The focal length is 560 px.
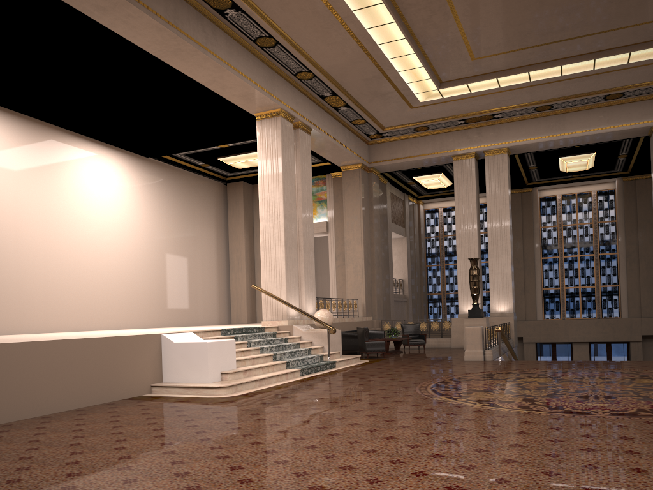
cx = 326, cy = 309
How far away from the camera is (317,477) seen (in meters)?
4.07

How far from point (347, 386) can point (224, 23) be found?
786 centimetres

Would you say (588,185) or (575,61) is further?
(588,185)

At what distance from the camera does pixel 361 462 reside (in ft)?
14.6

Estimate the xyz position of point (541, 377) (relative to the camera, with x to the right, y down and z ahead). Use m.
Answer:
(3.70, 1.17, 9.68)

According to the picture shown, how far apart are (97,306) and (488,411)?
12424 millimetres

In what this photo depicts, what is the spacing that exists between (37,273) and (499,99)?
13508 millimetres

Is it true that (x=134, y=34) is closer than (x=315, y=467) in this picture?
No

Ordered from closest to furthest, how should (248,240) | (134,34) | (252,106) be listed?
(134,34), (252,106), (248,240)

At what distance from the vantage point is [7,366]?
685 cm

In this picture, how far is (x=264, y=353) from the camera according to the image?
11514mm

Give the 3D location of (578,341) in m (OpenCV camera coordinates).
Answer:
(10.30, 1.31, 22.95)

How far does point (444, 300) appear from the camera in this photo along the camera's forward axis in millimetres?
26149

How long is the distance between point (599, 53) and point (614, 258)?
11.6 meters

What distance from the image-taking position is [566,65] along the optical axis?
1422cm

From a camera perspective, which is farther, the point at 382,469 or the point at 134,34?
the point at 134,34

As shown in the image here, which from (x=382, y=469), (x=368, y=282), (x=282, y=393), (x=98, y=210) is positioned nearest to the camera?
(x=382, y=469)

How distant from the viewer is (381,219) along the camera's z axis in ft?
68.9

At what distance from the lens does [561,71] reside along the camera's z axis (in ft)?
47.9

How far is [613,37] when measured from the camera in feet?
43.1

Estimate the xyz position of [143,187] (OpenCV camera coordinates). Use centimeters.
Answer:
(-572, -381, 1753)

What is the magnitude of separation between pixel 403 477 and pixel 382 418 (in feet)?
7.60

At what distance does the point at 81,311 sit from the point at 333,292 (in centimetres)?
870
